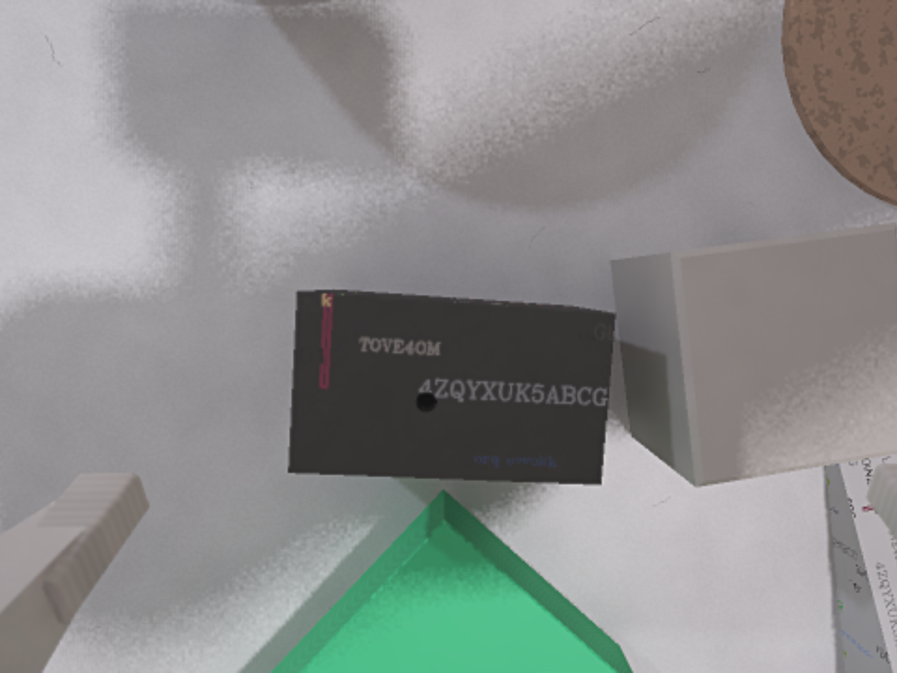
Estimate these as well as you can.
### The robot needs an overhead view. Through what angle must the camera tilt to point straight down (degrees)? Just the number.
5

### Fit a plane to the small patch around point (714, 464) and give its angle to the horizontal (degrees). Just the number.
0

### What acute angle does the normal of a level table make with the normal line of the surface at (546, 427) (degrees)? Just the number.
0

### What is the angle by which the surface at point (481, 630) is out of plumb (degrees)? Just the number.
90

